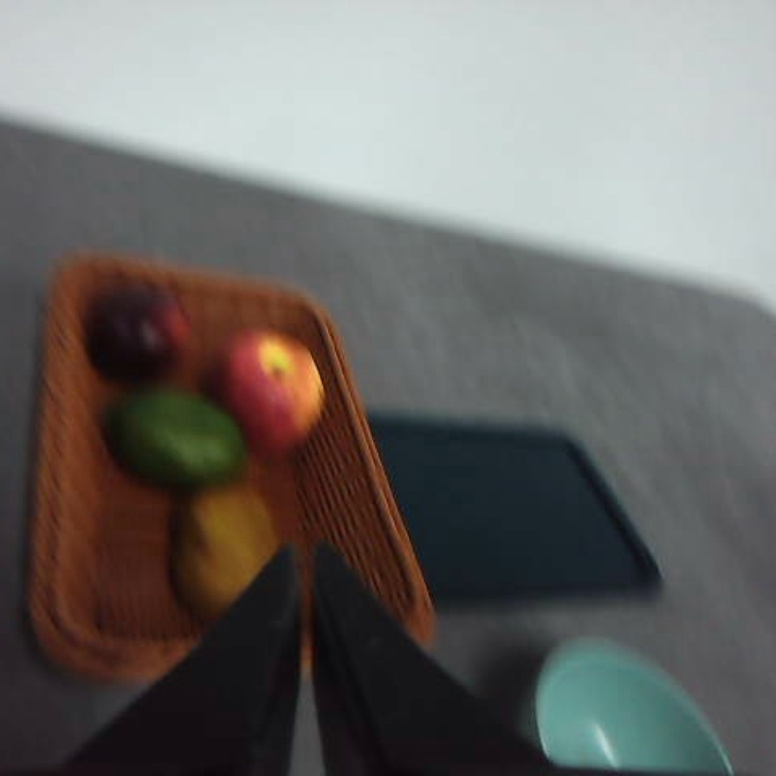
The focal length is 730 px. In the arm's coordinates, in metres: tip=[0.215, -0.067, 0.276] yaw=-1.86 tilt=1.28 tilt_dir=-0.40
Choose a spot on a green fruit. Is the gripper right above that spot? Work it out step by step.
Green fruit: at (167, 435)
Spot straight below the gripper: below the image
Error right in the image ≈ -0.016 m
Error up in the image ≈ 0.226 m
Image right, in the arm's axes = (cos(yaw), sin(yaw)) = (cos(-1.86), sin(-1.86)) = (-0.285, -0.958)
Image up, in the arm's axes = (-sin(yaw), cos(yaw)) = (0.958, -0.285)
Move = error right × image right + error up × image up = -0.016 × (-0.285, -0.958) + 0.226 × (0.958, -0.285) = (0.221, -0.049) m
Goal = tip + move = (0.215, -0.067) + (0.221, -0.049) = (0.436, -0.116) m
Distance to move = √(0.221² + (-0.049)²) = 0.226 m
Lined up (within 0.02 m)? 0.226 ≥ 0.02, so no
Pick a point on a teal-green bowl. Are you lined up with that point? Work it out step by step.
Teal-green bowl: at (611, 710)
Spot straight below the gripper: below the image
Error right in the image ≈ 0.276 m
Error up in the image ≈ 0.147 m
Image right, in the arm's axes = (cos(yaw), sin(yaw)) = (cos(-1.86), sin(-1.86)) = (-0.285, -0.958)
Image up, in the arm's axes = (-sin(yaw), cos(yaw)) = (0.958, -0.285)
Move = error right × image right + error up × image up = 0.276 × (-0.285, -0.958) + 0.147 × (0.958, -0.285) = (0.062, -0.306) m
Goal = tip + move = (0.215, -0.067) + (0.062, -0.306) = (0.277, -0.373) m
Distance to move = √(0.062² + (-0.306)²) = 0.312 m
Lined up (within 0.02 m)? 0.312 ≥ 0.02, so no
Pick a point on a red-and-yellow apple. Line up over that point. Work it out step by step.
Red-and-yellow apple: at (270, 387)
Spot straight below the gripper: below the image
Error right in the image ≈ 0.037 m
Error up in the image ≈ 0.269 m
Image right, in the arm's axes = (cos(yaw), sin(yaw)) = (cos(-1.86), sin(-1.86)) = (-0.285, -0.958)
Image up, in the arm's axes = (-sin(yaw), cos(yaw)) = (0.958, -0.285)
Move = error right × image right + error up × image up = 0.037 × (-0.285, -0.958) + 0.269 × (0.958, -0.285) = (0.247, -0.112) m
Goal = tip + move = (0.215, -0.067) + (0.247, -0.112) = (0.462, -0.179) m
Distance to move = √(0.247² + (-0.112)²) = 0.271 m
Lined up before the move (within 0.02 m)? 0.271 ≥ 0.02, so no
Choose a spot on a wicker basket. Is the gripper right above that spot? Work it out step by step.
Wicker basket: at (109, 618)
Spot straight below the gripper: below the image
Error right in the image ≈ -0.020 m
Error up in the image ≈ 0.142 m
Image right, in the arm's axes = (cos(yaw), sin(yaw)) = (cos(-1.86), sin(-1.86)) = (-0.285, -0.958)
Image up, in the arm's axes = (-sin(yaw), cos(yaw)) = (0.958, -0.285)
Move = error right × image right + error up × image up = -0.020 × (-0.285, -0.958) + 0.142 × (0.958, -0.285) = (0.142, -0.021) m
Goal = tip + move = (0.215, -0.067) + (0.142, -0.021) = (0.357, -0.088) m
Distance to move = √(0.142² + (-0.021)²) = 0.144 m
Lined up (within 0.02 m)? 0.144 ≥ 0.02, so no
